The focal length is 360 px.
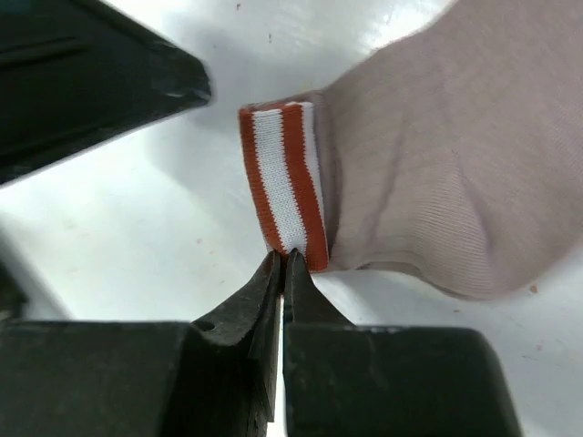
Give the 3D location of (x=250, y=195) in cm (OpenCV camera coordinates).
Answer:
(-2.5, -1.1, 18.5)

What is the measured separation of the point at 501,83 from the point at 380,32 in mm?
49

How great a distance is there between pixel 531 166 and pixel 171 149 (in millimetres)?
181

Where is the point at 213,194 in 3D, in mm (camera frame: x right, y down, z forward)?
(-47, -12, 199)

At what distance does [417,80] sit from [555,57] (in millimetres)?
42

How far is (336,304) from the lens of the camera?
0.166m

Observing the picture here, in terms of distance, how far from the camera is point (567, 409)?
0.400ft

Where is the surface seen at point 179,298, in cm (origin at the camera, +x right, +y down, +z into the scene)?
(-7.6, 5.2, 22.7)

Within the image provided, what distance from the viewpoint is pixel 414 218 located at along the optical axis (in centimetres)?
13.7

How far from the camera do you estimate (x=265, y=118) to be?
136 millimetres

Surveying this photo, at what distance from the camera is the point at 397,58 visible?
13.6cm

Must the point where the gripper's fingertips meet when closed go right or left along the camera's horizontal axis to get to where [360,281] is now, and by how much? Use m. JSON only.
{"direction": "right", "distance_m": 0.032}

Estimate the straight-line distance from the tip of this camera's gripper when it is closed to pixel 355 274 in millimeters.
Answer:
33

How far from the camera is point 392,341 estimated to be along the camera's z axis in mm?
33

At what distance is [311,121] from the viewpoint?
0.475 ft

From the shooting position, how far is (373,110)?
0.472ft

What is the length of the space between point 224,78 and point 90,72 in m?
0.099

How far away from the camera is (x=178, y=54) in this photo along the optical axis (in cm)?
10.4

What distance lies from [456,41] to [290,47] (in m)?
0.071

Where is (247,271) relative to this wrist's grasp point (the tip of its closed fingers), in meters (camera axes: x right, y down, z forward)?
(-0.022, 0.011, 0.044)

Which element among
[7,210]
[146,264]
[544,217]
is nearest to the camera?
[544,217]

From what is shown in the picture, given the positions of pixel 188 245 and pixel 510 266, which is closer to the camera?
pixel 510 266

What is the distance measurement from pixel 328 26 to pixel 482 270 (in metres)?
0.115

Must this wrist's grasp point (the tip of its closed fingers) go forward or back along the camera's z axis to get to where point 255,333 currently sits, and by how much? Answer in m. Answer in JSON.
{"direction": "back", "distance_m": 0.080}

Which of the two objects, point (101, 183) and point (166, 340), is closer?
point (166, 340)

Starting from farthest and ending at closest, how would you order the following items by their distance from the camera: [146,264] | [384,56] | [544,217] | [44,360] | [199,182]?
[146,264]
[199,182]
[384,56]
[544,217]
[44,360]

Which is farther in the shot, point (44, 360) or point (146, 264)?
point (146, 264)
